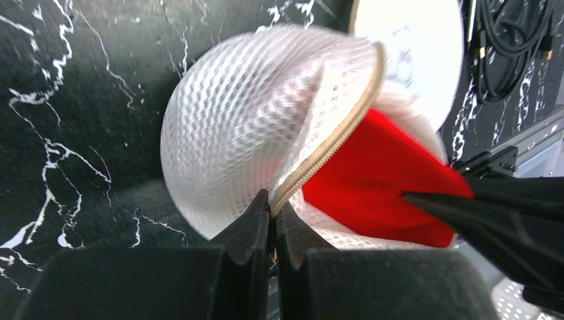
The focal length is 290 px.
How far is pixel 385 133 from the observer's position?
14.4 centimetres

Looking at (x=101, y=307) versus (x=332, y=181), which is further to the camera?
(x=332, y=181)

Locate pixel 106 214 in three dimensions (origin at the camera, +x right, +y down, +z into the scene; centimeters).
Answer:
(-11.3, 3.4, 19.0)

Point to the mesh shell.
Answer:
(233, 133)

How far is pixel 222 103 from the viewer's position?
0.503ft

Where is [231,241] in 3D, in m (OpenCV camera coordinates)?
(-0.013, 0.022, 0.083)

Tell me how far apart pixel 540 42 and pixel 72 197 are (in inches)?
21.80

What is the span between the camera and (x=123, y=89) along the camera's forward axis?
0.173 meters

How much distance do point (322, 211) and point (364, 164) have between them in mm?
49

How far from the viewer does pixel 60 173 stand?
0.170 metres

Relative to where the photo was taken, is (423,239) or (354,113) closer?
(354,113)

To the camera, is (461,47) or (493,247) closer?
(493,247)

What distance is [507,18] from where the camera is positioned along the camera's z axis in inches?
13.36

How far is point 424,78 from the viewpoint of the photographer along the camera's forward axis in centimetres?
29.5

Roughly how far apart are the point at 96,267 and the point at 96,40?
0.170 meters

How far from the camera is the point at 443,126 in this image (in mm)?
348

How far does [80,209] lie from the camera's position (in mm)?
181

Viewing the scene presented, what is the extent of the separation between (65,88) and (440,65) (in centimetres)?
33.1
